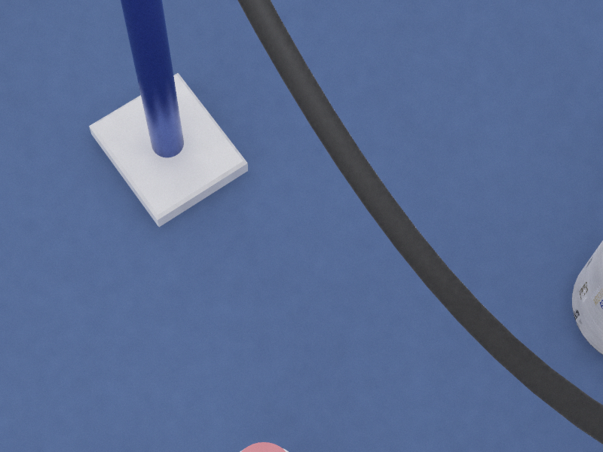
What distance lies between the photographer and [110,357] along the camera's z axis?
684 millimetres

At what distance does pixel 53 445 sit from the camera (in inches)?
26.13

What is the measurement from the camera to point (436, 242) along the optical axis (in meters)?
0.72

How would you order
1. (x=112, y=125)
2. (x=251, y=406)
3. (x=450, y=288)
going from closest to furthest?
(x=450, y=288) < (x=251, y=406) < (x=112, y=125)

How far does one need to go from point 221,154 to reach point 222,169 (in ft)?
0.03

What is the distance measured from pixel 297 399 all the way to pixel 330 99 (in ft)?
0.65

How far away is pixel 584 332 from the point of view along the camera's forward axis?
2.254ft

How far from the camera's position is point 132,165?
0.71 meters

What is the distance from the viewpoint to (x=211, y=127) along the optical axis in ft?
2.38

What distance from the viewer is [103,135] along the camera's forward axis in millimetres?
722

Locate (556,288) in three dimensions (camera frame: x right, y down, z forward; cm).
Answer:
(15.4, 3.8, 70.7)

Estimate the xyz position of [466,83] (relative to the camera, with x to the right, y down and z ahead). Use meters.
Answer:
(0.107, -0.092, 0.759)

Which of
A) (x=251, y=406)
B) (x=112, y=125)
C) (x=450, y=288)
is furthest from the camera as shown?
(x=112, y=125)

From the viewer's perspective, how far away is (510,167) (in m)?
0.74

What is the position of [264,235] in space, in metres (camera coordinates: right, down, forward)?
(-0.023, 0.006, 0.716)

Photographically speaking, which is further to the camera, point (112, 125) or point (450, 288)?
point (112, 125)

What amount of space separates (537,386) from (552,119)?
1.273 ft

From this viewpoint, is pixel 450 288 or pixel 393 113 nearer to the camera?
pixel 450 288

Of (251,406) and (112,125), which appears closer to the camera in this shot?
(251,406)

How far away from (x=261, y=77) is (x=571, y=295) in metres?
0.24

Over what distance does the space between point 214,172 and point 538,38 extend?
236 mm

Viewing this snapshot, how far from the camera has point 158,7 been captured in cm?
57.3

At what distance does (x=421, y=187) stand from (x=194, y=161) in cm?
14.2
